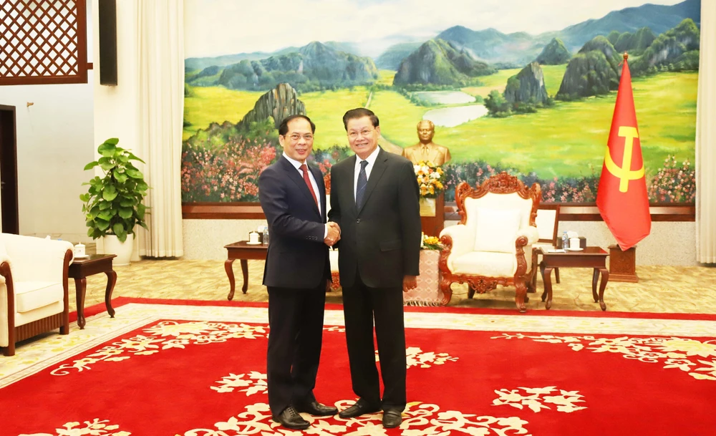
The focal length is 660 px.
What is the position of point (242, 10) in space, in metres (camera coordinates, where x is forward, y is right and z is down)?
(9.37, -1.64, -2.94)

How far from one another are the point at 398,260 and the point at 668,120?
665 centimetres

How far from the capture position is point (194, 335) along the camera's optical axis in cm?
477

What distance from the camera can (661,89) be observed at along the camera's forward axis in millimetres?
8320

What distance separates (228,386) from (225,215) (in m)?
6.00

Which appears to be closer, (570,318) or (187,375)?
(187,375)

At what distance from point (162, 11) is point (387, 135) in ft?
11.6

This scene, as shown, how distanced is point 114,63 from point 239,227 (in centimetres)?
275

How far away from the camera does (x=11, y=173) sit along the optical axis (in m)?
11.1

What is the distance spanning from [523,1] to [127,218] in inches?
231

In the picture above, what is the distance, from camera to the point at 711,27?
8.03 metres

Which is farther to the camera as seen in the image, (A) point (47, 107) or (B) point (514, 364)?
(A) point (47, 107)

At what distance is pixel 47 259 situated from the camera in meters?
4.65

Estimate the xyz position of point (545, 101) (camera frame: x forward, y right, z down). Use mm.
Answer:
(8633, 2455, -1524)

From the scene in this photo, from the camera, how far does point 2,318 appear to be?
414cm

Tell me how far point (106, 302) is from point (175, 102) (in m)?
4.54

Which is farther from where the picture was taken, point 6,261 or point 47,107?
point 47,107

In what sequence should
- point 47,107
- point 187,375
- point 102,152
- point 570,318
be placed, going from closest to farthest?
point 187,375 < point 570,318 < point 102,152 < point 47,107

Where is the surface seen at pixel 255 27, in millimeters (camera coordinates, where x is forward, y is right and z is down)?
(9367, -1456, -2699)

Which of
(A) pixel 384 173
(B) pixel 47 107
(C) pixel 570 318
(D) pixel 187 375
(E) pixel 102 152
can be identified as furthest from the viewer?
(B) pixel 47 107

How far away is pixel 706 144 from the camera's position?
8.02 metres

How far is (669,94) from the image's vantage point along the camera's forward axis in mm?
8305

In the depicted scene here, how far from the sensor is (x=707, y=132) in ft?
26.3
